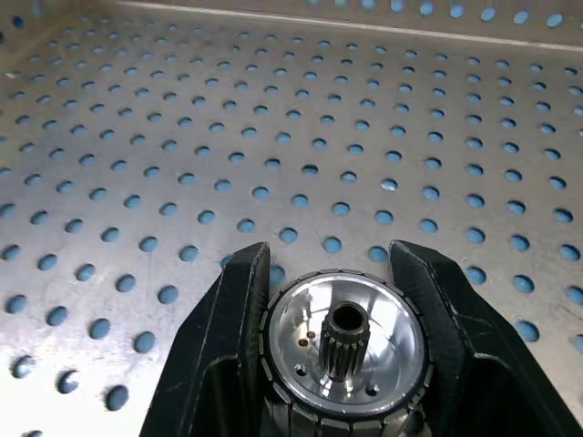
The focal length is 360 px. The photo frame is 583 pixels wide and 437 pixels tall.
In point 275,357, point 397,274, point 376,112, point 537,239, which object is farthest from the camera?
point 376,112

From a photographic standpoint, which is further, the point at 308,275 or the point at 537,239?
the point at 537,239

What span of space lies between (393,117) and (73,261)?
13.9 centimetres

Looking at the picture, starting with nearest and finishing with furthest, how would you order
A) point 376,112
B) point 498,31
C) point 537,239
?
point 537,239
point 376,112
point 498,31

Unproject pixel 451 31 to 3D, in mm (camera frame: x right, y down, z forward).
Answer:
(94, -106, 198)

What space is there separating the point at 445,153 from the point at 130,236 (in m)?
0.12

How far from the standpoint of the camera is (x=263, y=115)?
0.533ft

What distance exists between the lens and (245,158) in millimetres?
146

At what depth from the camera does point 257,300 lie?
0.08 m

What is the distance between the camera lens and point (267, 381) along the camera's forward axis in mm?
74

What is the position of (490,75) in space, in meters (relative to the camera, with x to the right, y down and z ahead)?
(0.104, -0.073, 0.178)

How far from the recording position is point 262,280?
9.1 centimetres

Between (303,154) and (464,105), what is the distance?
0.08 metres

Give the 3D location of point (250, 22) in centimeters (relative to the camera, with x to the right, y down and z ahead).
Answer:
(-2.0, -11.9, 21.4)

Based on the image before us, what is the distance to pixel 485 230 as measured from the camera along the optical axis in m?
0.12

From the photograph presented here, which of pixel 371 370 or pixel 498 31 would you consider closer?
pixel 371 370

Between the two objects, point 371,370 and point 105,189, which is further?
point 105,189

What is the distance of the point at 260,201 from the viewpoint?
0.13 metres

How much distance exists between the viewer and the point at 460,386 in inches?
2.45

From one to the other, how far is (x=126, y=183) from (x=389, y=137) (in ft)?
0.36

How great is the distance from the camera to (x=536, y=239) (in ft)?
0.39

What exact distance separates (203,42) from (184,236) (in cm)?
13.3

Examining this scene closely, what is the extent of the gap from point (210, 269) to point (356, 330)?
0.06m
